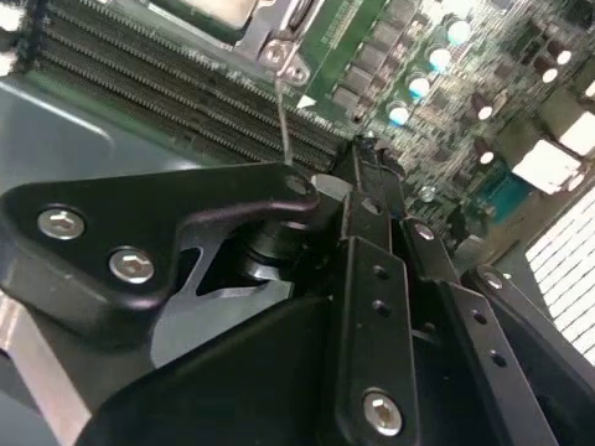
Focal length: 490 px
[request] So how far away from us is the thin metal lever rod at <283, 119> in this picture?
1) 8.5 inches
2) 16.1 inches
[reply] 1
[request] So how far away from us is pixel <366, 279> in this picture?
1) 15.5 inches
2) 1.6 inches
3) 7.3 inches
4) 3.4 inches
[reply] 4
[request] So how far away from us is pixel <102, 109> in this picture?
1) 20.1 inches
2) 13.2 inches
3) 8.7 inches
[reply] 3
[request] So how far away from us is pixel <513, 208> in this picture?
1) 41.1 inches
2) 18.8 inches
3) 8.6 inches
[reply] 3
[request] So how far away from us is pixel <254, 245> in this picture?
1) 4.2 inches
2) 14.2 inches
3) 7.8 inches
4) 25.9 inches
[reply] 1
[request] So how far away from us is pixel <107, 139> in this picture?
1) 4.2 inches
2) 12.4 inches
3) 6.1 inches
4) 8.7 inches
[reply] 4
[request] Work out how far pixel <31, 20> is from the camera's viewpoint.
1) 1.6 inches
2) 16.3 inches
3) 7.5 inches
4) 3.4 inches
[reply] 3
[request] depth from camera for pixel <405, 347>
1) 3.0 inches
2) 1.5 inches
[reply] 1
